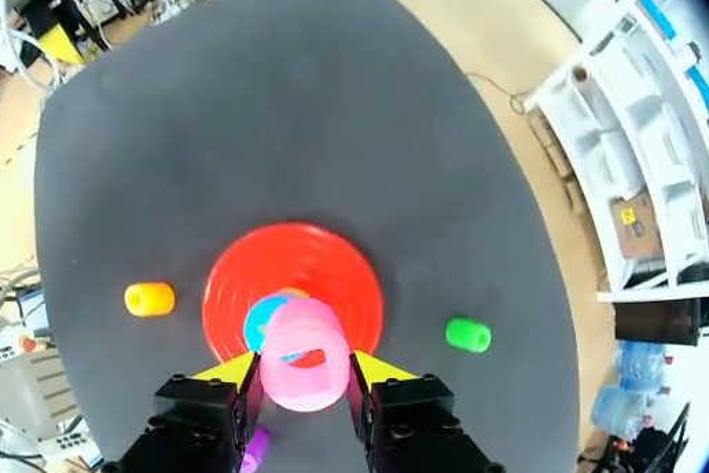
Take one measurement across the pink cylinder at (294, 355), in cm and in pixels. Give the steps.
Physical span ~ 3.1 cm
Edges: (261, 355), (348, 355)
Span in the image = 348 - 261 = 87 px
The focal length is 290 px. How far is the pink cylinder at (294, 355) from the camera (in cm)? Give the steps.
Distance = focal length * physical span / span in the image = 290 * 3.1 / 87 = 10.3 cm
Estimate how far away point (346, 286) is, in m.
0.260
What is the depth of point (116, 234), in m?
0.290
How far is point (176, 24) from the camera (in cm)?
33.2
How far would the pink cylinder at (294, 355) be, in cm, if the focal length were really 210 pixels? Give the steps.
Distance = focal length * physical span / span in the image = 210 * 3.1 / 87 = 7.5 cm
